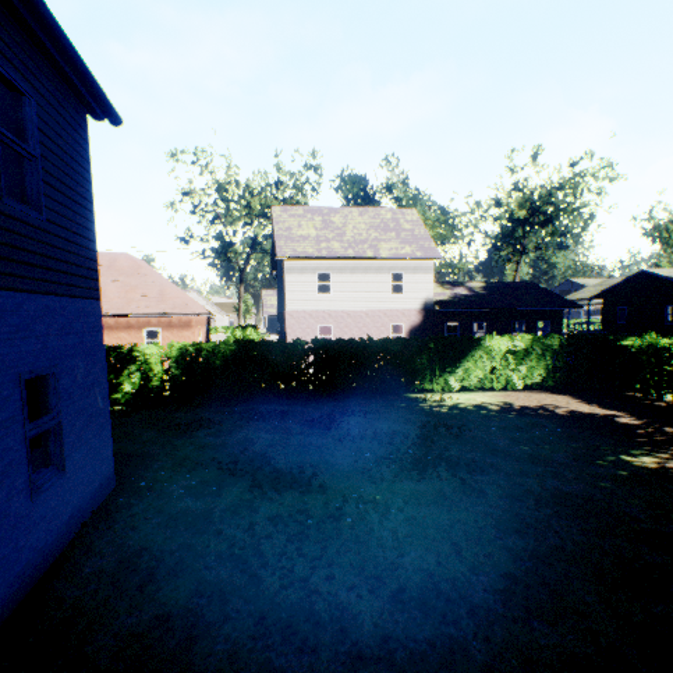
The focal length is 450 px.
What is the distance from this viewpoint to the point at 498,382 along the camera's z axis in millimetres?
19053

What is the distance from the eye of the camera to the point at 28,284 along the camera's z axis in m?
5.48

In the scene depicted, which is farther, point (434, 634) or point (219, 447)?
point (219, 447)

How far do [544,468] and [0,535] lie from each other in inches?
355

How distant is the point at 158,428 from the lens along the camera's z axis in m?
12.7

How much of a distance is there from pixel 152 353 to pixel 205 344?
6.85 feet

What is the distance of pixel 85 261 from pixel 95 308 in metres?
0.83

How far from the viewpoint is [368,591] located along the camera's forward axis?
4.93m

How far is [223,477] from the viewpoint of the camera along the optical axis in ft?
28.5

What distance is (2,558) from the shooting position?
4.51 metres

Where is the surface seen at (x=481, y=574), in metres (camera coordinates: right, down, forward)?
(1.77, 2.92, 5.29)

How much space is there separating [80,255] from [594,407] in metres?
15.2

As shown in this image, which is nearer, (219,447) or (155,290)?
(219,447)

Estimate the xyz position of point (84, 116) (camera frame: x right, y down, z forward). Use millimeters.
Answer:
(-4298, -3722, 7787)

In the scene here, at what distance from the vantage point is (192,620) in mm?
4467

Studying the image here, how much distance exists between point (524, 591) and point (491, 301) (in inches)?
1140

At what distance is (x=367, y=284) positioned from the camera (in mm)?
30343

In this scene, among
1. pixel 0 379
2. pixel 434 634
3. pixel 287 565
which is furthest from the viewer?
pixel 287 565

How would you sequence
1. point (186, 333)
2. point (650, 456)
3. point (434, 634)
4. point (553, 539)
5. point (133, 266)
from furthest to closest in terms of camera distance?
point (133, 266) → point (186, 333) → point (650, 456) → point (553, 539) → point (434, 634)

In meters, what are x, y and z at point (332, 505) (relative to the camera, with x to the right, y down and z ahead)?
(-0.07, 2.85, 7.33)

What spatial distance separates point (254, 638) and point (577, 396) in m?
16.1

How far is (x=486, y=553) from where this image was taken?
18.9ft

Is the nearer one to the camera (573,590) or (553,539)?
(573,590)
